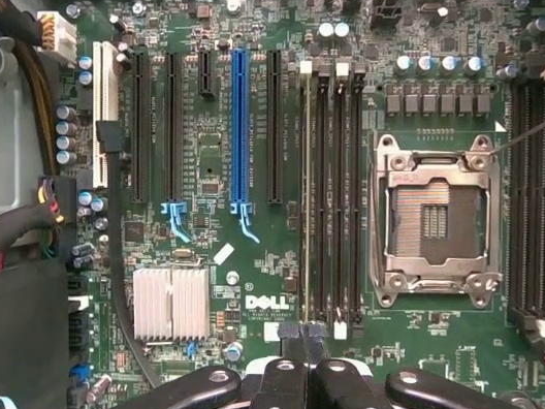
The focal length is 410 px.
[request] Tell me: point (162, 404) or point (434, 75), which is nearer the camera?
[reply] point (162, 404)
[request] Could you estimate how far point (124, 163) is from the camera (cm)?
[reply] 24.9 cm
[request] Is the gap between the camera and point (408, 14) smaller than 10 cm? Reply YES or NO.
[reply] NO
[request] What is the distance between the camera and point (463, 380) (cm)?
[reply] 24.4 cm
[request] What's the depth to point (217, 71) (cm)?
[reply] 24.9 cm
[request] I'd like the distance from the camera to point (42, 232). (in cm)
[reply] 21.6 cm
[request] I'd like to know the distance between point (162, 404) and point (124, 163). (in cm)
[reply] 18.8 cm
